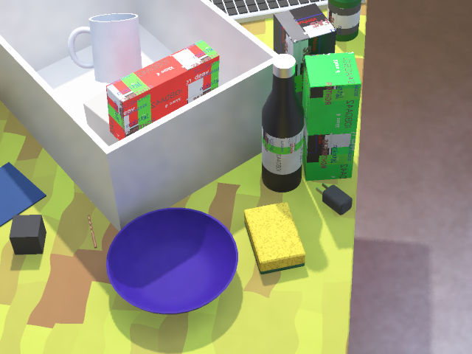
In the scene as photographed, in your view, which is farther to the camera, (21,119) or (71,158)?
(21,119)

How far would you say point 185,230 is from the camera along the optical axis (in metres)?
1.28

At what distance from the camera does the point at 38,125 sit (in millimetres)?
1380

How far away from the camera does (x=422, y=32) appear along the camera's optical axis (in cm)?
267.0

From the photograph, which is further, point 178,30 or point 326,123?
point 178,30

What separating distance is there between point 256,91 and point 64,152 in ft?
0.98

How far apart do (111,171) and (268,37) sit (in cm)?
50.9

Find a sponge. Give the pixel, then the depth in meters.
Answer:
(274, 238), 1.253 meters

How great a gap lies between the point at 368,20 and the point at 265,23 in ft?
3.83

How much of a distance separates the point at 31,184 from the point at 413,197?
115.3 cm

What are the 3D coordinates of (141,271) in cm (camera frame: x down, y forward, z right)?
(13.1, 125.1, -13.1)

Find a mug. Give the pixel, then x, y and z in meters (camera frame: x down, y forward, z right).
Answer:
[110, 46], at (-0.199, 1.373, -0.191)

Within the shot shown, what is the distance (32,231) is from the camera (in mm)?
1257

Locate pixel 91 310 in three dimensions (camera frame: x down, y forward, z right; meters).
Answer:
(0.180, 1.215, -0.195)

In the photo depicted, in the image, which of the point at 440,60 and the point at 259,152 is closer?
the point at 259,152

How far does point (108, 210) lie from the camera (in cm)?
129.7

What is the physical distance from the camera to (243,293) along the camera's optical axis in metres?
1.23

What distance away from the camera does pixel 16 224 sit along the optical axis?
1.27 metres

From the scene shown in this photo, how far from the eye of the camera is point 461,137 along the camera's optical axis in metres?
2.38
